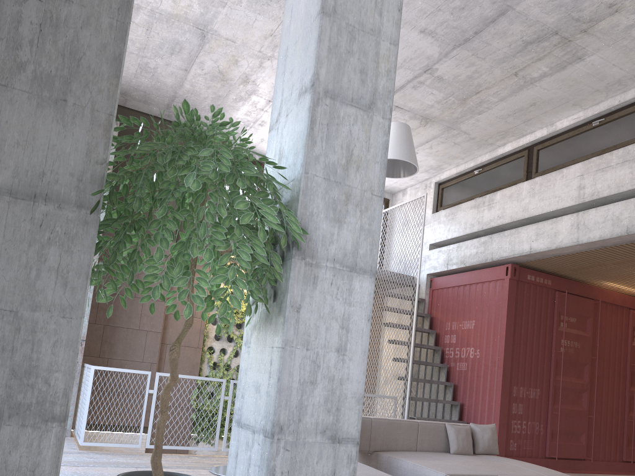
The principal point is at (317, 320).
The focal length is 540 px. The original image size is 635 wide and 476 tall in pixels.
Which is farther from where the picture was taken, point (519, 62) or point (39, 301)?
point (519, 62)

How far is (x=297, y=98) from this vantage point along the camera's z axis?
2430 mm

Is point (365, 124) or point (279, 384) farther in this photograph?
point (365, 124)

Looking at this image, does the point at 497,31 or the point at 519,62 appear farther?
the point at 519,62

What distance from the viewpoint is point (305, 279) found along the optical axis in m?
2.23

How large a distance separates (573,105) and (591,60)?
1005mm

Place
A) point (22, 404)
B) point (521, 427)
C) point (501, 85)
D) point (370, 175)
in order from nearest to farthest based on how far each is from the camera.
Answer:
point (22, 404)
point (370, 175)
point (501, 85)
point (521, 427)

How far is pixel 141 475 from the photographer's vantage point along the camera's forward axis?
7.42 ft

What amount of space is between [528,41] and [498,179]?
9.39 feet

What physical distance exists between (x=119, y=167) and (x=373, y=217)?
1083 millimetres

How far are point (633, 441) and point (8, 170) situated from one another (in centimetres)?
1011

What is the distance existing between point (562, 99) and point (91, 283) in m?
7.10

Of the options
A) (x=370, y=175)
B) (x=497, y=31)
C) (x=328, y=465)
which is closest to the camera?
(x=328, y=465)

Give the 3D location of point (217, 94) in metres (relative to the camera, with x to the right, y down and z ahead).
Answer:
(-1.47, -3.32, 8.00)

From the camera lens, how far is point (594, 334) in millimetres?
9111

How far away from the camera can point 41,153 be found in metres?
1.81

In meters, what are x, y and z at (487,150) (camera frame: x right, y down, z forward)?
(2.77, -2.76, 8.87)

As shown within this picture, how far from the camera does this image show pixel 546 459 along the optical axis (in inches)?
331

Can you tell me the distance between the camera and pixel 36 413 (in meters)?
1.77

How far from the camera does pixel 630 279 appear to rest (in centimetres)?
866

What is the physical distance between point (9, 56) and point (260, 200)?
0.94 metres

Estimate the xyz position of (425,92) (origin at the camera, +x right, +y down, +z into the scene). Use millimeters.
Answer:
(1462, -3071, 7345)

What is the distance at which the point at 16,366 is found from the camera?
68.8 inches
